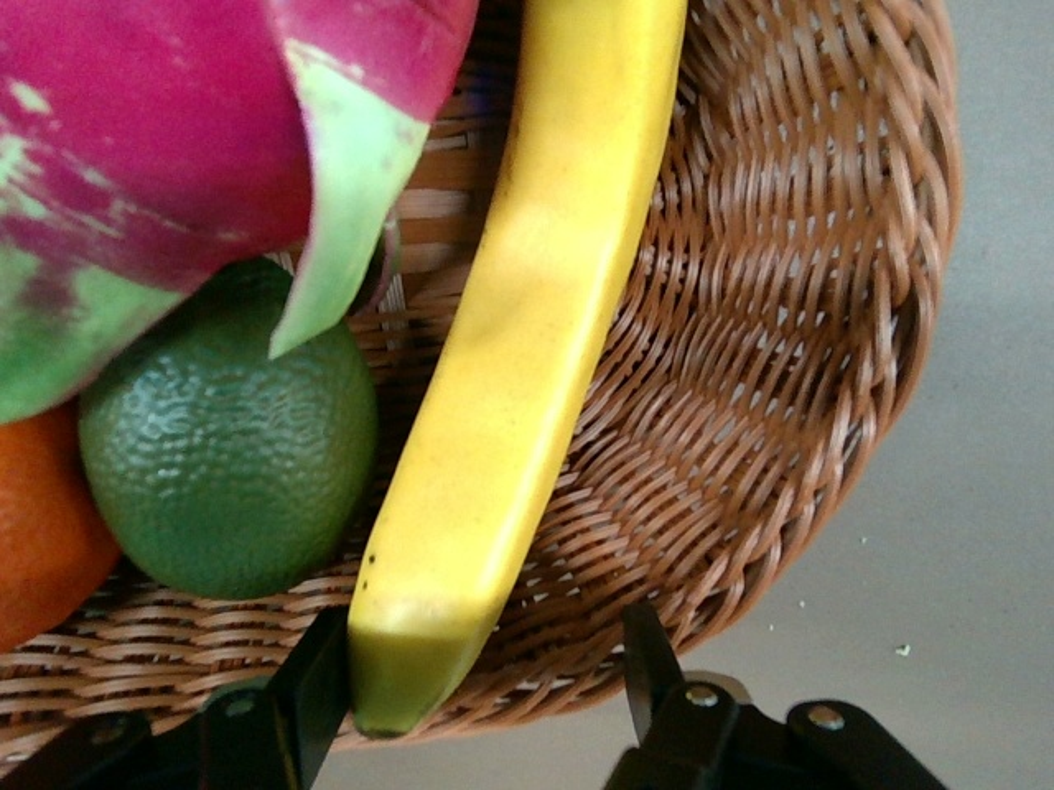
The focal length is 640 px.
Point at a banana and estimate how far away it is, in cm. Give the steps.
Position in the image: (529, 361)
Endpoints: (444, 343), (588, 385)
Size in the image = √((588 − 444)² + (385 − 343)²) = 150 px
True size ≈ 3.3 cm
Distance from the camera = focal length × true size ÷ size in the image = 640 × 3.3 ÷ 150 = 14.1 cm
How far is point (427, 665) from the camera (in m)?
0.131
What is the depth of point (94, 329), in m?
0.109
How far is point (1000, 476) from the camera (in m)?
0.223
